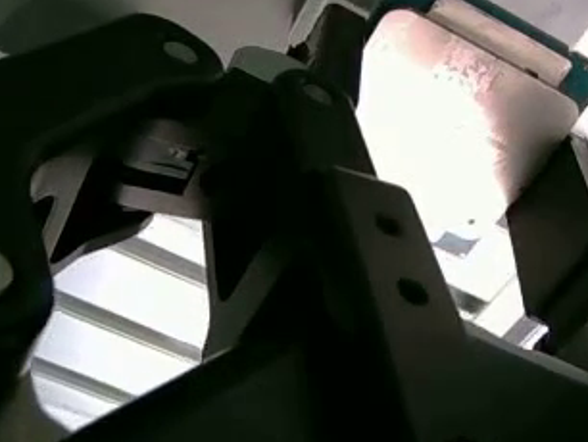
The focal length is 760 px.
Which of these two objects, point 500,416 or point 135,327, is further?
point 135,327

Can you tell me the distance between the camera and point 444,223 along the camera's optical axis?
15.8cm

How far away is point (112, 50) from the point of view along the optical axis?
0.105m

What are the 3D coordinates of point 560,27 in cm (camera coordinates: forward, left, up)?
(20.5, -7.5, 5.5)

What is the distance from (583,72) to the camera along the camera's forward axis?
136 millimetres

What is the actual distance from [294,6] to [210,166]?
115mm

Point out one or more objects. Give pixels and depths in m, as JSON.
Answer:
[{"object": "cpu", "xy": [458, 110], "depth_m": 0.140}]

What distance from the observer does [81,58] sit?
10.1 centimetres

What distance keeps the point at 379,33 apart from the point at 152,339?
0.210m

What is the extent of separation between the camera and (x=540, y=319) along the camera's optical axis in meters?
0.133

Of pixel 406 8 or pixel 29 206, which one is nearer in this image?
pixel 29 206

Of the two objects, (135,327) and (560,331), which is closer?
(560,331)

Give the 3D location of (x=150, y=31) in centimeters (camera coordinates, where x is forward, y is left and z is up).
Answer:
(11.2, 2.0, 2.7)

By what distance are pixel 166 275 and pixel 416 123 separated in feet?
0.549

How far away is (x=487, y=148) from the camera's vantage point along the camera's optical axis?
145 mm

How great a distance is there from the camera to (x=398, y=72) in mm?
137

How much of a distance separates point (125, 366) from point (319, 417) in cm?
26.1

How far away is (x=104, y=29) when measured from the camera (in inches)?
4.25
